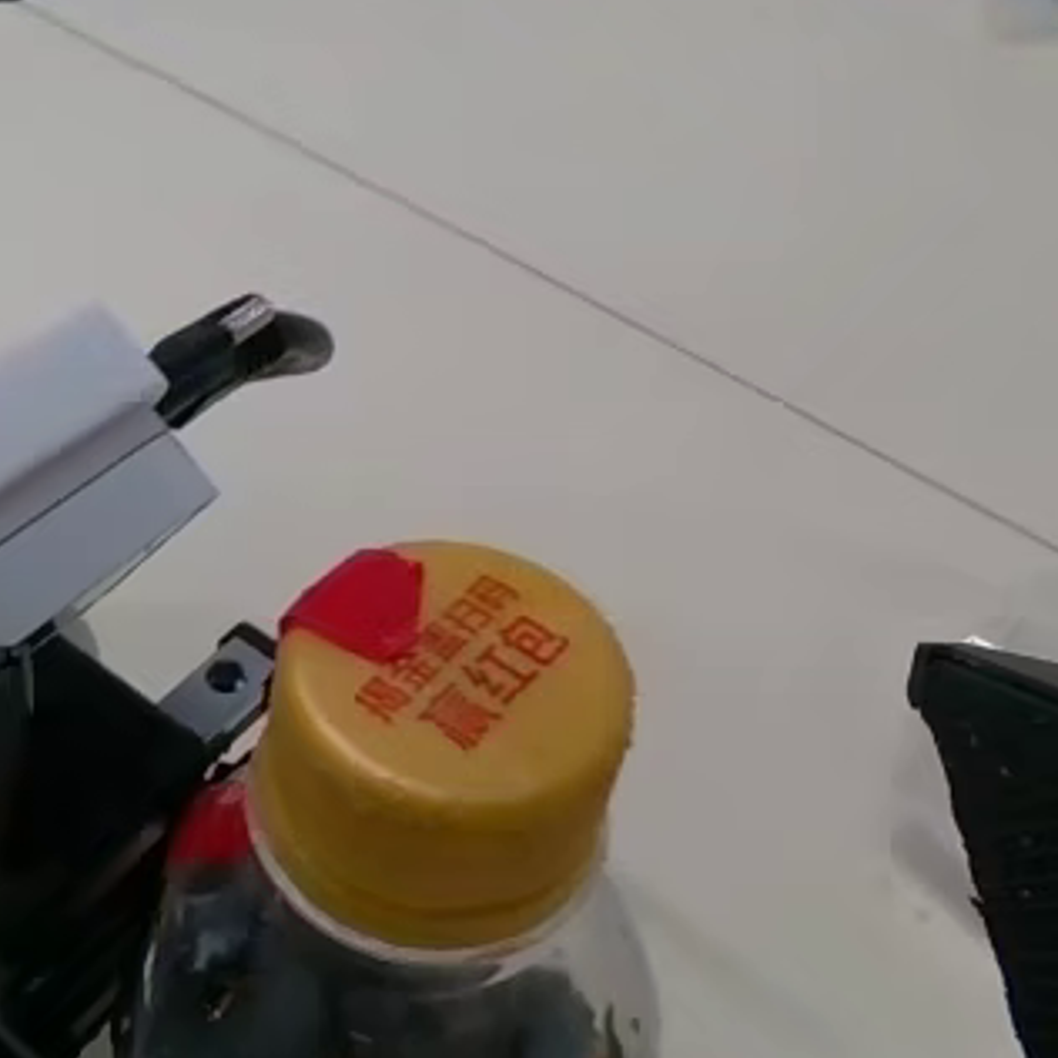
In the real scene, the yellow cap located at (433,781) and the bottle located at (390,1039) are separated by 0.037 m, point to point.
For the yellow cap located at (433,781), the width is 0.027 m.
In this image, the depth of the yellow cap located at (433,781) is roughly 0.096 m.
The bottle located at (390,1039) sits 0.121 m from the camera.
